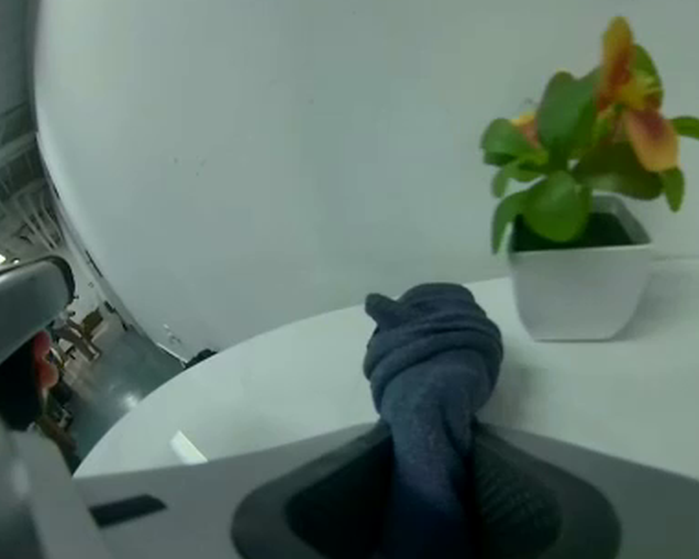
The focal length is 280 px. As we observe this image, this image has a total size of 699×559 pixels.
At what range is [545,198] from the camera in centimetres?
8.6

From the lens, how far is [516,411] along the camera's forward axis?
0.114m

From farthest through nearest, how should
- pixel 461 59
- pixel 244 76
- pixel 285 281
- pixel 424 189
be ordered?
1. pixel 285 281
2. pixel 244 76
3. pixel 424 189
4. pixel 461 59

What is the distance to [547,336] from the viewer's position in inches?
5.11

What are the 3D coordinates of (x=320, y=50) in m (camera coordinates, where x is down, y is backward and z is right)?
(-0.194, -0.205, -0.036)

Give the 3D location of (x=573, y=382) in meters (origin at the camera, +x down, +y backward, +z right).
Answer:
(0.056, -0.108, 0.113)

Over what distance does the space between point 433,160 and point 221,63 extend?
10.73 inches

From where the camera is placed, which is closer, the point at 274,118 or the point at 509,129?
the point at 509,129

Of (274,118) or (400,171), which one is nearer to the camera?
(400,171)

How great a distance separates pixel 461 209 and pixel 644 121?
0.525ft

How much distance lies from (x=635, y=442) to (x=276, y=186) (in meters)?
0.380

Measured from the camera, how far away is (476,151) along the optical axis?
18.0 centimetres

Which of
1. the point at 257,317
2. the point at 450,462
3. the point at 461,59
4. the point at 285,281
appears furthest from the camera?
the point at 257,317

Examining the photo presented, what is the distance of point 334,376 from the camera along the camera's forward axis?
0.200m

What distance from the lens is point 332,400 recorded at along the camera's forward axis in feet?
0.600

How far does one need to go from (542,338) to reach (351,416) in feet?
0.415

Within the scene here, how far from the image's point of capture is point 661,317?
3.85 inches

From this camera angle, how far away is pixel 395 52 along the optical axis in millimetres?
173

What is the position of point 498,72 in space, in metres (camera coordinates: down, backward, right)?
(-0.141, -0.141, 0.090)

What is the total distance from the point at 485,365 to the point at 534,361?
0.057 m

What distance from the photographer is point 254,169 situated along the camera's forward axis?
0.334 metres

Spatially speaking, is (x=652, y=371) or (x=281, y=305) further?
(x=281, y=305)

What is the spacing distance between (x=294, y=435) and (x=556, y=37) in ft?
1.005
